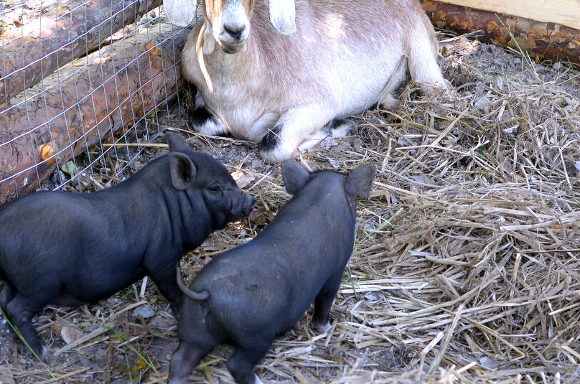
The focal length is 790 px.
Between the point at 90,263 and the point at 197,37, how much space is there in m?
1.97

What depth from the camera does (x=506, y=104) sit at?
496 centimetres

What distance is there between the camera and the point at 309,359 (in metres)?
3.13

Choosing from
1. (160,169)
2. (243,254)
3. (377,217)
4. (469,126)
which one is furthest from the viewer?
(469,126)

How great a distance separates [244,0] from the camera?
4033 mm

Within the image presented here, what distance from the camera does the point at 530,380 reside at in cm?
298

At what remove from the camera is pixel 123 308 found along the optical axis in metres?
3.37

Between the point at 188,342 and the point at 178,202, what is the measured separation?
69 cm

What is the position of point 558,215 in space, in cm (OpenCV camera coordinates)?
(132, 12, 395)

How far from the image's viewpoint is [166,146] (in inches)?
175

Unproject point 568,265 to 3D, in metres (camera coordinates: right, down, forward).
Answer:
(1.26, 0.33, 3.66)

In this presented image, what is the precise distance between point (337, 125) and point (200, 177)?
6.12 ft

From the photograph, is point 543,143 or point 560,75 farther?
point 560,75

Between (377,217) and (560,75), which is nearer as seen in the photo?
(377,217)

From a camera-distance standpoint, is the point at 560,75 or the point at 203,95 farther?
the point at 560,75

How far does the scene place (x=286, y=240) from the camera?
2.91m

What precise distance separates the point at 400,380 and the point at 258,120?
2378mm

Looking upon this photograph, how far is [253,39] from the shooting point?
4612mm

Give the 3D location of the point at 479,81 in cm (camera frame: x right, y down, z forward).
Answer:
(129, -76, 542)

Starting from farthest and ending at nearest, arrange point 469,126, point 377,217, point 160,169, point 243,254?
point 469,126 > point 377,217 > point 160,169 > point 243,254

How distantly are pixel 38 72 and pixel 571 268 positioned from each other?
265 cm

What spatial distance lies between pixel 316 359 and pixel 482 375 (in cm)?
63

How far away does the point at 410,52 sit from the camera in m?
5.49
